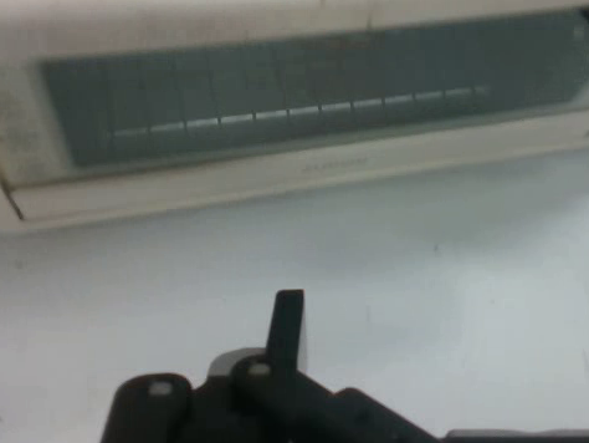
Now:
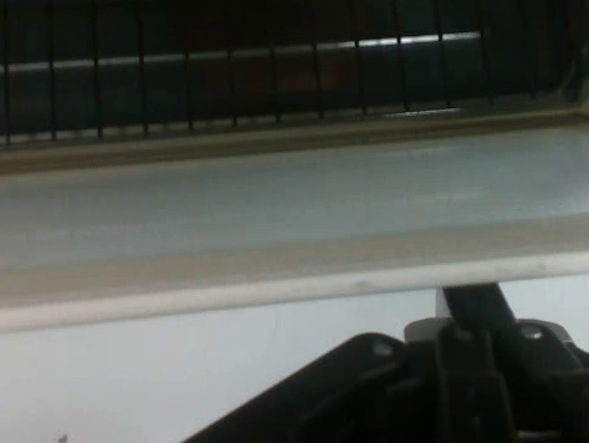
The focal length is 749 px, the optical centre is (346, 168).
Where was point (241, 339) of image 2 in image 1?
[357, 354]
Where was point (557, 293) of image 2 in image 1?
out of view
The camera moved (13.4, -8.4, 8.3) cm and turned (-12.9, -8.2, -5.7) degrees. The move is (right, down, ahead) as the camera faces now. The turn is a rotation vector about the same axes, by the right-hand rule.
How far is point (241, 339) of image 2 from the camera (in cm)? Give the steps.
Match in image 1: (357, 354)
Lens distortion: small
Without the rotation = (357, 354) rotated by (12.9, 8.2, 5.7) degrees = (454, 188)
Parallax in x = 454 - 241 = 213 px
Pixels from centre = 454 - 346 = 108 px
Depth = (focal length × move right - pixels from centre × move ahead) / parallax = (749 × 13.4 - 108 × 8.3) / 213 = (10036.6 - 896.4) / 213 = 9140.2 / 213 = 42.9 cm
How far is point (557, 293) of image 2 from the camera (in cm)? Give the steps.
Match in image 1: out of view, so can't triangulate
Estimated depth ≈ 44.5 cm
